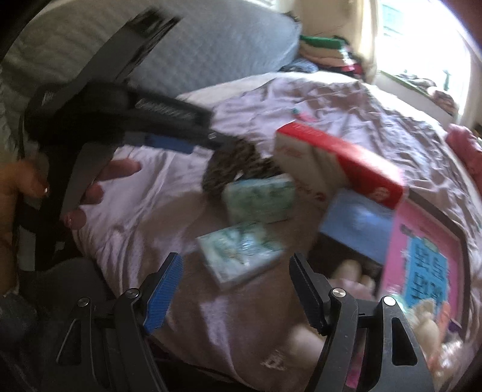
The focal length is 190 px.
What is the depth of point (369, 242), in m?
0.13
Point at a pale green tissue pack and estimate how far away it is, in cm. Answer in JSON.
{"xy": [265, 200], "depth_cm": 19.6}
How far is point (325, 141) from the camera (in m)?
0.20
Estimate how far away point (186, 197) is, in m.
0.24
